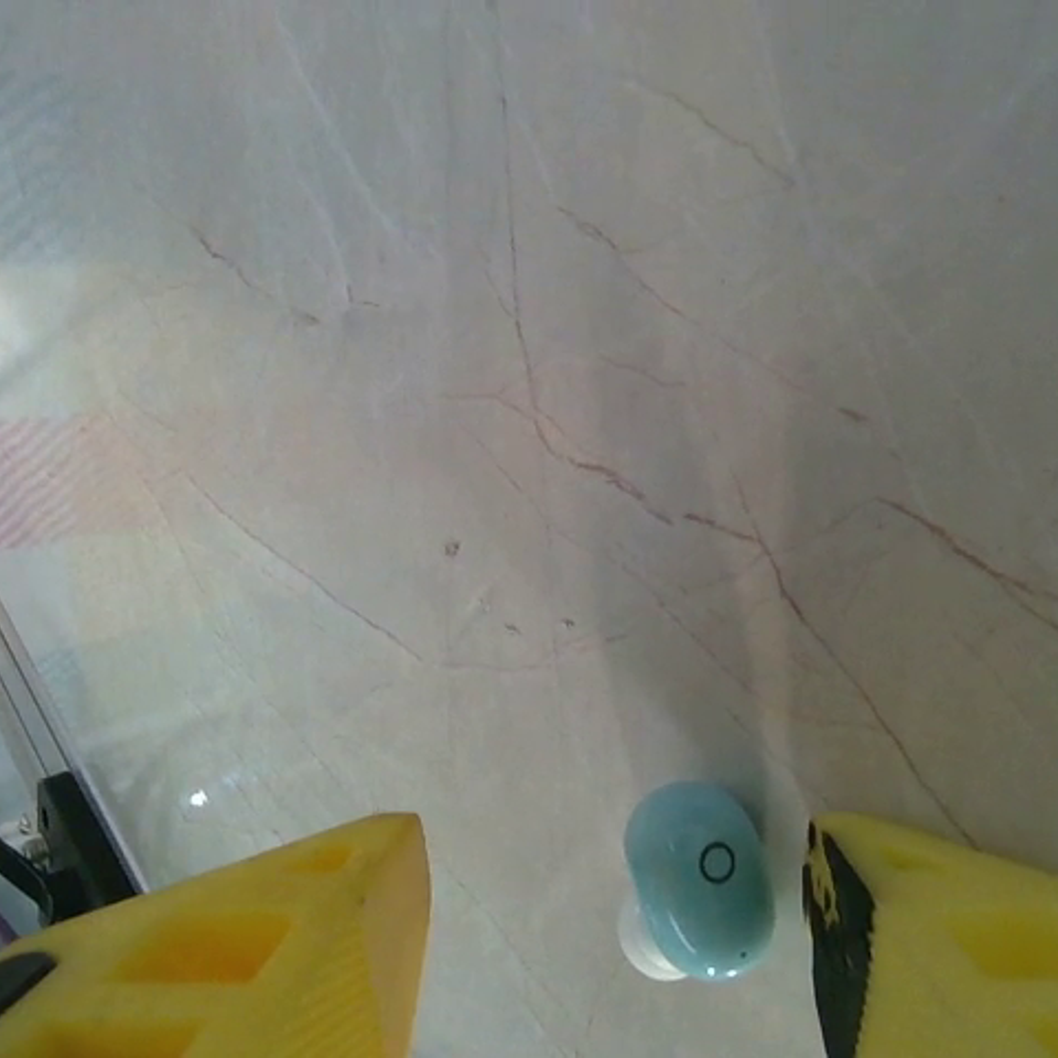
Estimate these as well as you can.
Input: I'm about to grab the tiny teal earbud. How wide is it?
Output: 0.015 m
